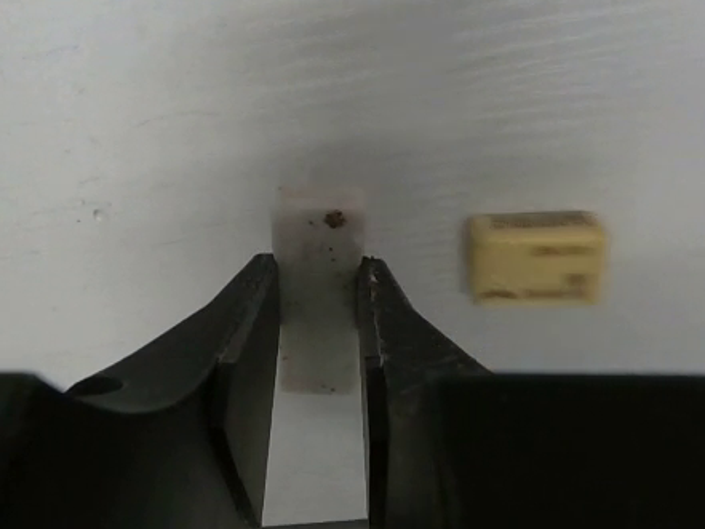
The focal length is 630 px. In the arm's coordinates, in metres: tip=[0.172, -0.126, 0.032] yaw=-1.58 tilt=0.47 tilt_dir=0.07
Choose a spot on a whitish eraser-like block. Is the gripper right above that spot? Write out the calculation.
Whitish eraser-like block: pixel (317, 221)
Spot straight below the gripper: (323, 254)
Gap right in the image ≈ -0.002 m
Gap up in the image ≈ 0.008 m
Image right, in the arm's axes = (cos(yaw), sin(yaw)) = (cos(-1.58), sin(-1.58)) = (-0.009, -1.000)
Image up, in the arm's axes = (-sin(yaw), cos(yaw)) = (1.000, -0.009)
Move = gap right · image right + gap up · image up = -0.002 · (-0.009, -1.000) + 0.008 · (1.000, -0.009) = (0.008, 0.002) m
Target = tip + move = (0.172, -0.126) + (0.008, 0.002) = (0.180, -0.124) m
Length of the move = √(0.008² + 0.002²) = 0.008 m
Lined up (within 0.02 m)? 0.008 < 0.02, so yes
